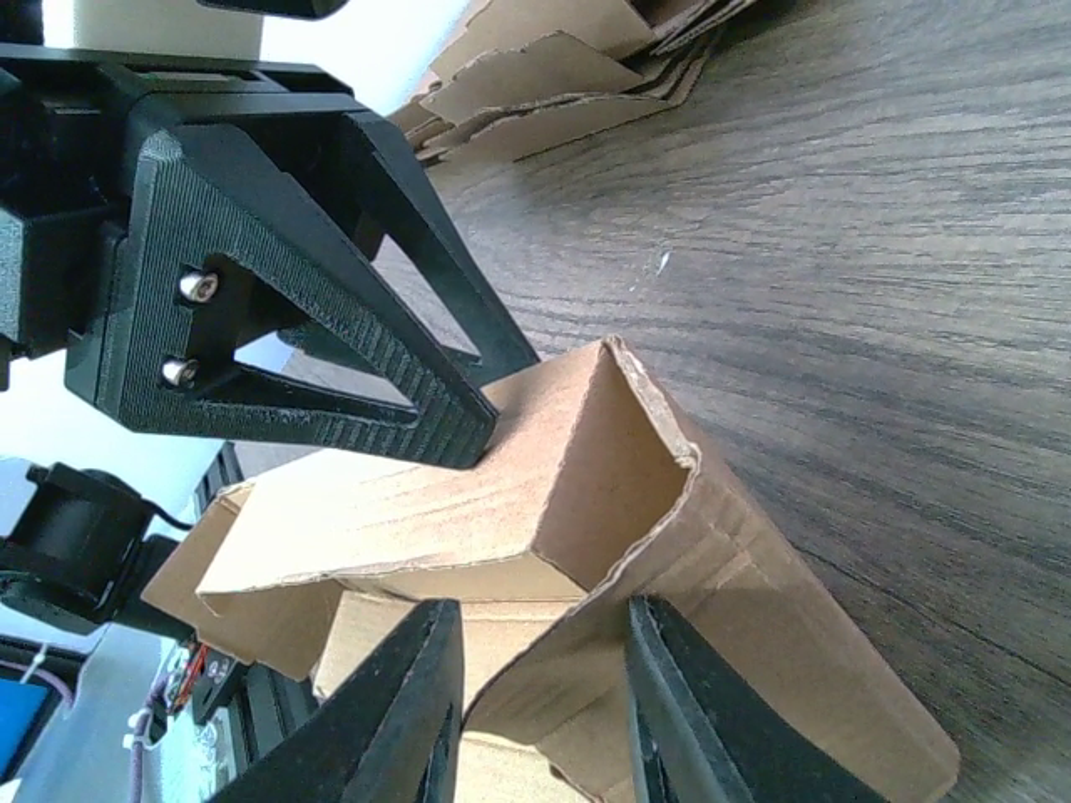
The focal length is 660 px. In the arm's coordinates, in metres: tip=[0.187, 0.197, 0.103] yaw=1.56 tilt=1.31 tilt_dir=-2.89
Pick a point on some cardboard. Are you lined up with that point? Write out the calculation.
Cardboard: at (599, 501)
Where the gripper would land, going straight down: (546, 638)
Gap right in the picture ~ 0.003 m
Gap up in the picture ~ 0.028 m
Picture right, in the arm's axes = (cos(yaw), sin(yaw)) = (cos(1.56), sin(1.56)) = (0.011, 1.000)
Picture up, in the arm's axes = (-sin(yaw), cos(yaw)) = (-1.000, 0.011)
Move = gap right * picture right + gap up * picture up = 0.003 * (0.011, 1.000) + 0.028 * (-1.000, 0.011) = (-0.028, 0.003) m
Target = tip + move = (0.187, 0.197) + (-0.028, 0.003) = (0.159, 0.200) m
Distance to move = sqrt((-0.028)**2 + 0.003**2) = 0.028 m
Lined up (within 0.02 m)? 0.028 >= 0.02, so no
